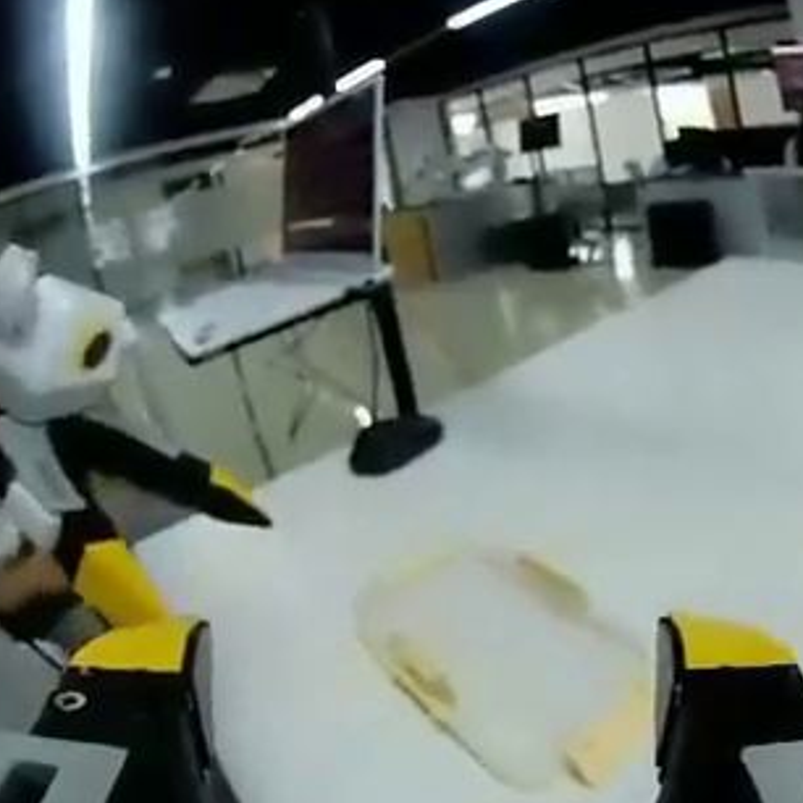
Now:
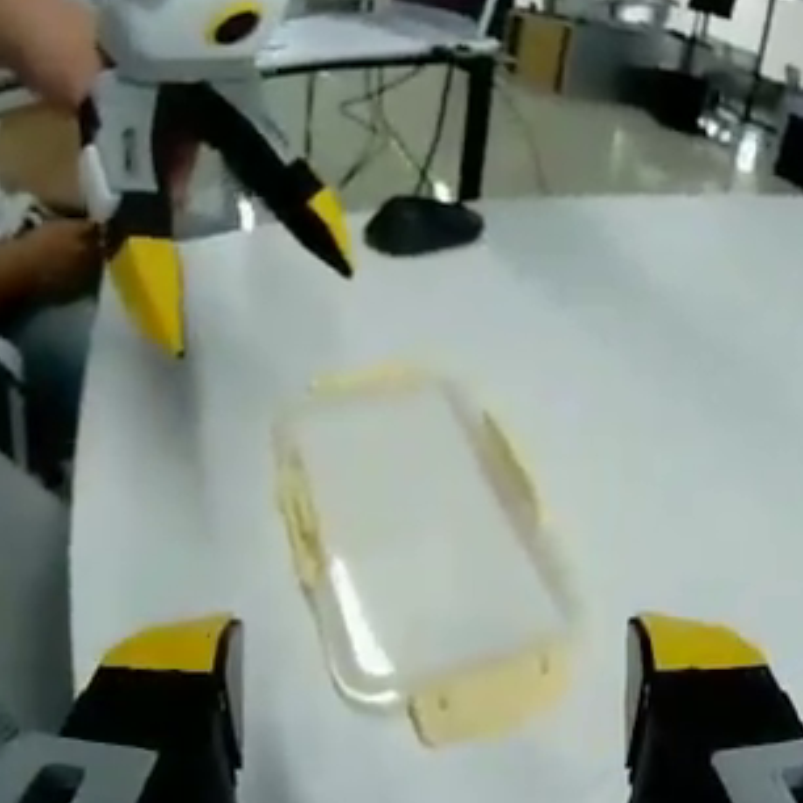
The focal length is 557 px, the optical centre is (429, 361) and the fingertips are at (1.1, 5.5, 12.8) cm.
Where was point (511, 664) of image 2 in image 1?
[624, 703]
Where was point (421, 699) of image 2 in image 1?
[570, 749]
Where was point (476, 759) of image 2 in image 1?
[632, 780]
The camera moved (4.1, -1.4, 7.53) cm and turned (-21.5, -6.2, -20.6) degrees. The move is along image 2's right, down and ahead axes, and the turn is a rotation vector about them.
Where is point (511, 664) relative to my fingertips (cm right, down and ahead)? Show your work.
Same point in image 1: (624, 703)
Lens distortion: too large to triangulate
Depth ≈ 20.1 cm
Right of the camera ≈ 3.4 cm
Down from the camera ≈ 12.3 cm
Offset = (right, down, depth) - fingertips = (3.4, 12.3, 20.1) - (1.1, 5.5, 12.8) = (2.3, 6.8, 7.3) cm
Would closing now pinch that exact spot? no
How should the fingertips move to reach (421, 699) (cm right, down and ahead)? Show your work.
Same point in image 1: (570, 749)
Lens distortion: too large to triangulate
Depth ≈ 18.7 cm
Right of the camera ≈ -0.3 cm
Down from the camera ≈ 13.1 cm
Offset = (right, down, depth) - fingertips = (-0.3, 13.1, 18.7) - (1.1, 5.5, 12.8) = (-1.4, 7.6, 5.9) cm
Would closing now pinch that exact spot? no
